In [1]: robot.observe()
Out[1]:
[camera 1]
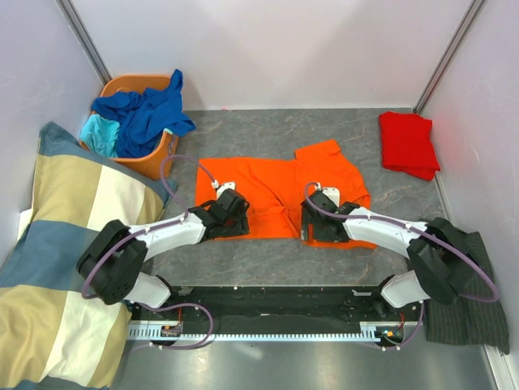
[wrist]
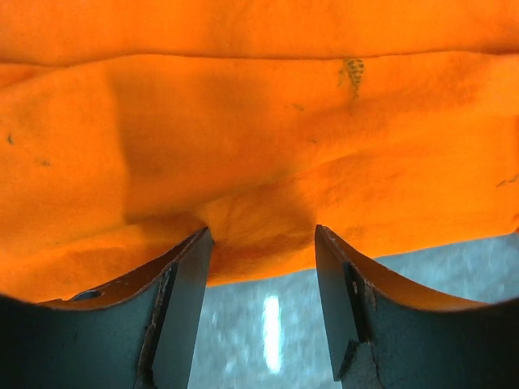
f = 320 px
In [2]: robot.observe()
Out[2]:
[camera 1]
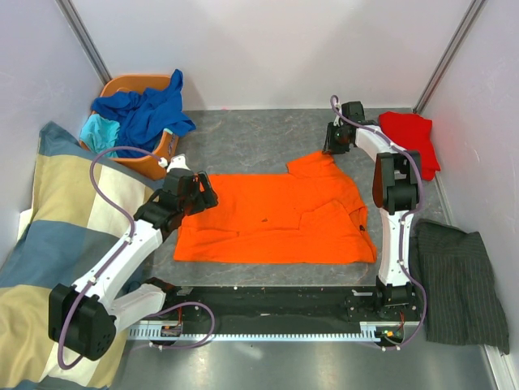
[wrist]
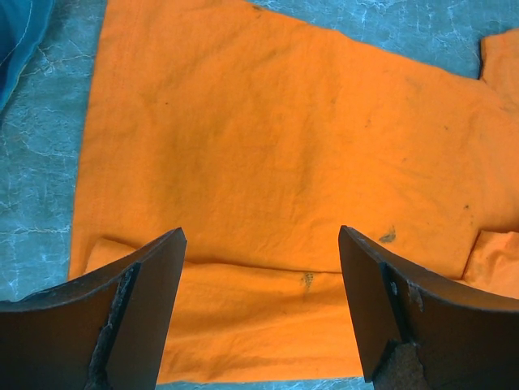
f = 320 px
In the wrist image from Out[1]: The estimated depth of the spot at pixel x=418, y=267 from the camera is 191 millimetres.
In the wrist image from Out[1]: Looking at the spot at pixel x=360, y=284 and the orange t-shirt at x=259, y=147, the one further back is the orange t-shirt at x=259, y=147.
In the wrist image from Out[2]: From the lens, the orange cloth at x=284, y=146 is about 277 millimetres away.
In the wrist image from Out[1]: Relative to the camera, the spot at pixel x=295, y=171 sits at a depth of 145 millimetres.
